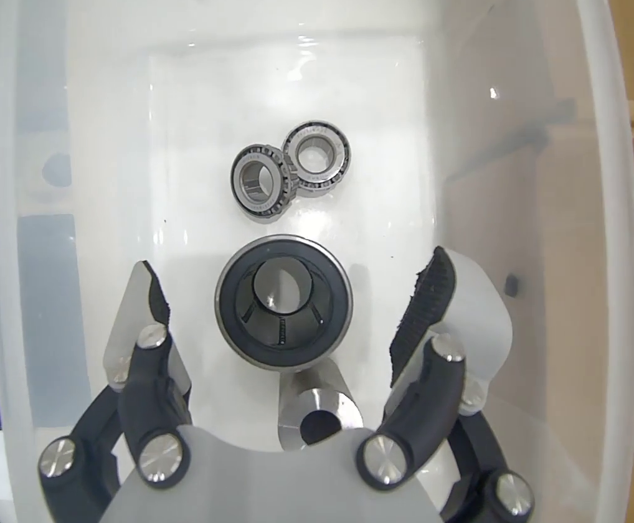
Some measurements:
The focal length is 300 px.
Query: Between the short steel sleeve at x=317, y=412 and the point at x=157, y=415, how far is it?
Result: approximately 8.1 centimeters
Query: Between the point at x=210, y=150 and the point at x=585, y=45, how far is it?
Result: approximately 17.0 centimeters
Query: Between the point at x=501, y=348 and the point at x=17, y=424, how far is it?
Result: approximately 14.1 centimeters
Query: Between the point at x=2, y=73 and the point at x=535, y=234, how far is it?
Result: approximately 18.9 centimeters
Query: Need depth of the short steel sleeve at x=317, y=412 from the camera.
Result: approximately 13.1 centimeters
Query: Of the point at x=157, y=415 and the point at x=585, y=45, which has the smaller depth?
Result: the point at x=157, y=415
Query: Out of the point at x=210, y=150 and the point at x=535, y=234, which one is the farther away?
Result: the point at x=210, y=150
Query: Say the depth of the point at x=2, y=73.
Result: approximately 7.3 centimeters
